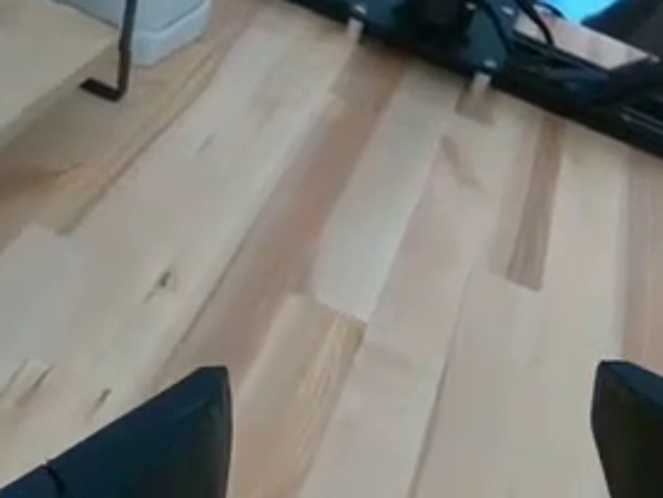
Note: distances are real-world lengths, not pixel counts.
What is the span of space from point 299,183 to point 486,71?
20.9 cm

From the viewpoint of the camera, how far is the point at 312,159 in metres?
0.497

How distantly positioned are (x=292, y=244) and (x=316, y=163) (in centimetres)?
7.7

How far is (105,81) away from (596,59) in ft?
1.457

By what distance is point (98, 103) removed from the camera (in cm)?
47.9

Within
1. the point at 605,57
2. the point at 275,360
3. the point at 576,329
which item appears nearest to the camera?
the point at 275,360

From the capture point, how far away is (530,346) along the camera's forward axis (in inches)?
16.96

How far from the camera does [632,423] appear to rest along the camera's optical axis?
93 mm

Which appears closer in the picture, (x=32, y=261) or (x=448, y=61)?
(x=32, y=261)

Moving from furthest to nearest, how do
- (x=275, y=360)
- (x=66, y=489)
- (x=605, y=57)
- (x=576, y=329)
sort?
(x=605, y=57) → (x=576, y=329) → (x=275, y=360) → (x=66, y=489)

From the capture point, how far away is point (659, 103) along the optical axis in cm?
63.6

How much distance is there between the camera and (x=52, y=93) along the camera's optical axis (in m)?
0.405

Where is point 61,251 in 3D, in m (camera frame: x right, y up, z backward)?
(-0.133, -0.001, -0.390)

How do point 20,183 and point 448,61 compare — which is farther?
point 448,61

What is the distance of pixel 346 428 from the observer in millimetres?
360

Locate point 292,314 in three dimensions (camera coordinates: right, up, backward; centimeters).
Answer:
(-2.0, -3.3, -40.1)

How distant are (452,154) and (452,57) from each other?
104mm

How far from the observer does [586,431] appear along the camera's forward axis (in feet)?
1.306

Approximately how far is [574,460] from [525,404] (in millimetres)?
36

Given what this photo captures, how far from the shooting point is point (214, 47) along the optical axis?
559mm

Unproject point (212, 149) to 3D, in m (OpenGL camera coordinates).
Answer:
(-0.072, 0.060, -0.478)

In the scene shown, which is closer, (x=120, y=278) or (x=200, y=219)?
(x=120, y=278)

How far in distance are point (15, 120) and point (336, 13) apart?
1.046ft
